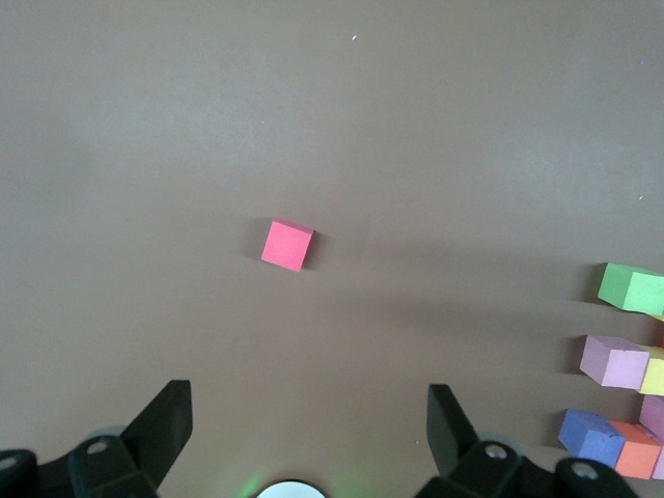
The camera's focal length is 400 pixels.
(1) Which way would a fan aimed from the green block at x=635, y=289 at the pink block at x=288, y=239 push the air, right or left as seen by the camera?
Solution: left
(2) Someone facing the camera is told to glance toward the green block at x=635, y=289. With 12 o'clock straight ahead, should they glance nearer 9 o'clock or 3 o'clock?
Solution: 9 o'clock
